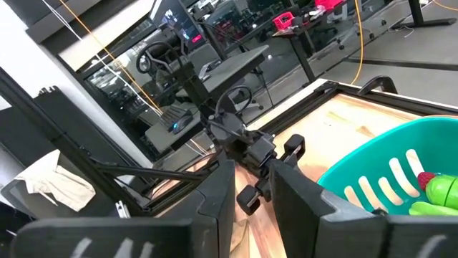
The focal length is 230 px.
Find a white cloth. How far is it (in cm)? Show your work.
Location: (48, 178)
Opposite edges: (35, 162), (79, 209)
Size in the image = √((79 - 35)² + (209 - 162)²) = 64 px
Physical size ≈ 43.6 cm
Depth = focal length × physical size / size in the image = 230 × 43.6 / 64 = 156.7 cm
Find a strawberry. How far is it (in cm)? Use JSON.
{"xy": [425, 175], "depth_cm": 33.0}
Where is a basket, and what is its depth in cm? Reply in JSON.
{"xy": [371, 178], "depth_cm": 34.6}
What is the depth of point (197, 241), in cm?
4.0
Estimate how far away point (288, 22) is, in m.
2.421
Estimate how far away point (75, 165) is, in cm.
63.0
